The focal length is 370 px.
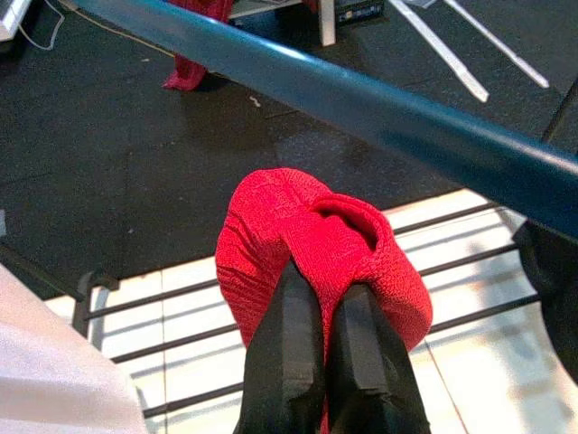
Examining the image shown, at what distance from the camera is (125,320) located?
0.824 m

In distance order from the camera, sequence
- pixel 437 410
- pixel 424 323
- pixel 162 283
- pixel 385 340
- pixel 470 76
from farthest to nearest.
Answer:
1. pixel 470 76
2. pixel 162 283
3. pixel 437 410
4. pixel 424 323
5. pixel 385 340

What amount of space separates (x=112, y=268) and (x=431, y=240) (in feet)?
2.517

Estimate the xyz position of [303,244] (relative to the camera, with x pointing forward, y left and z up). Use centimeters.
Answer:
(8.3, -0.3, -0.6)

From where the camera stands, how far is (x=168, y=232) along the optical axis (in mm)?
940

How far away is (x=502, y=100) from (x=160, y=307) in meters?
1.099

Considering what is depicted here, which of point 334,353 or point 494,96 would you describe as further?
point 494,96

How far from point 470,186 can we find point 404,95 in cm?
2.7

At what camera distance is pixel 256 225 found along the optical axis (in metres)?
0.113

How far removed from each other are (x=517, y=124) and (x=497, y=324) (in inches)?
23.38

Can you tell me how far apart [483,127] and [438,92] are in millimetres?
1188

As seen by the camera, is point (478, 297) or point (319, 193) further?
point (478, 297)

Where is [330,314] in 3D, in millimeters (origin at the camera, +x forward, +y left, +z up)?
(72, -8, -19)

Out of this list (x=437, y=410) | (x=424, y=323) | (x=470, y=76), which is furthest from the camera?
(x=470, y=76)

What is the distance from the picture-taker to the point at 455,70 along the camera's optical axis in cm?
119.0

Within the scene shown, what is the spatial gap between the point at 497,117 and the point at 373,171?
1.339ft

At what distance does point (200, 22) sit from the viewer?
0.123 m

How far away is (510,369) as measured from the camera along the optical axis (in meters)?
0.689

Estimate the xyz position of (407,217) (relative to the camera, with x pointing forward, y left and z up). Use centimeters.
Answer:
(89.2, -28.0, -0.1)

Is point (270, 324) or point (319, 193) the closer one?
point (270, 324)

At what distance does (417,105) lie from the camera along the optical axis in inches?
3.41

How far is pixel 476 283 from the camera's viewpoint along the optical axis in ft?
2.588

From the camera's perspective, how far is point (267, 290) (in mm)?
122
